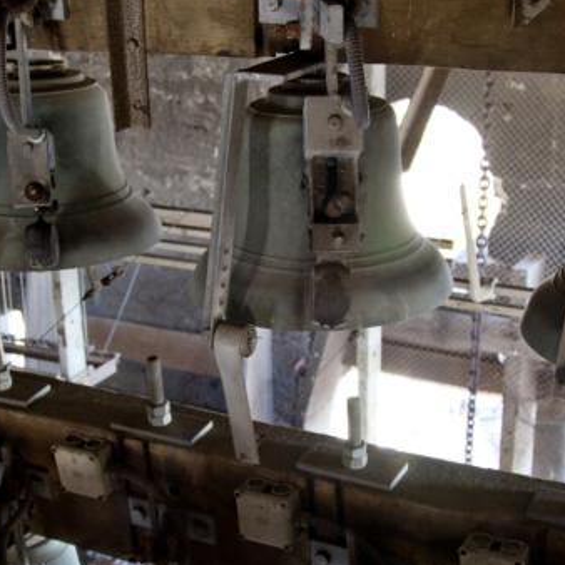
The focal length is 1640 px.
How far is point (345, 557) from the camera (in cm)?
195.1
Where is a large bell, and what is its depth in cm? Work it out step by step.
Position in the image: (286, 228)
Opposite edges: (253, 104), (380, 325)
Apparent size = √((380 − 253)² + (325 − 104)²) = 255 px
Physical size ≈ 28.3 cm
Depth = focal length × physical size / apparent size = 1640 × 28.3 / 255 = 182.0 cm
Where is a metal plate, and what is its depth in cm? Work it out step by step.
Position in the image: (366, 477)
Opposite edges: (298, 462), (407, 472)
Apparent size = √((407 − 298)² + (472 − 462)²) = 109 px
Physical size ≈ 13.1 cm
Depth = focal length × physical size / apparent size = 1640 × 13.1 / 109 = 197.1 cm
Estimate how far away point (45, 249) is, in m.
2.003
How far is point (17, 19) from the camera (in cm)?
196.2
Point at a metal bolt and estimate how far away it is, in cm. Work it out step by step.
Position in the image: (156, 393)
Opposite edges: (152, 355), (161, 427)
Apparent size = √((161 − 152)² + (427 − 355)²) = 73 px
Physical size ≈ 9.2 cm
Depth = focal length × physical size / apparent size = 1640 × 9.2 / 73 = 206.7 cm
